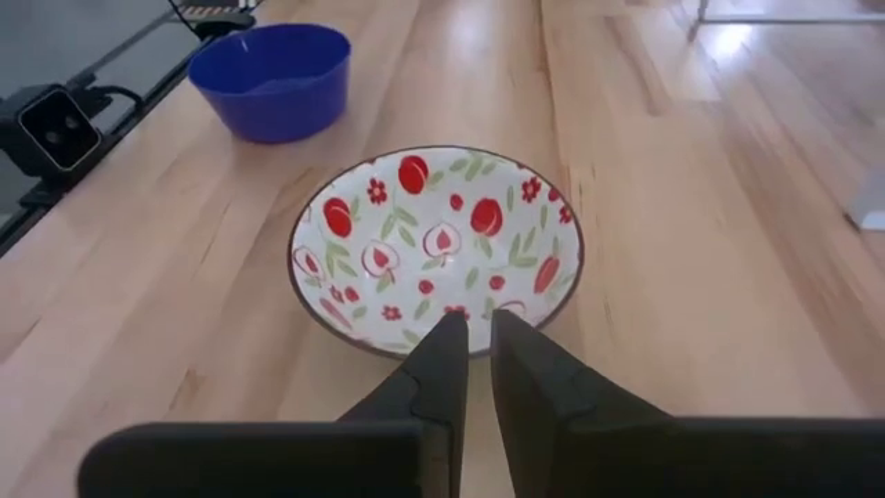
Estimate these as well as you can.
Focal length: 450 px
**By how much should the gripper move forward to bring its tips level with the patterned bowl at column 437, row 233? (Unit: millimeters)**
130

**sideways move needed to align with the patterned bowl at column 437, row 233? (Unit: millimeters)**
left by 13

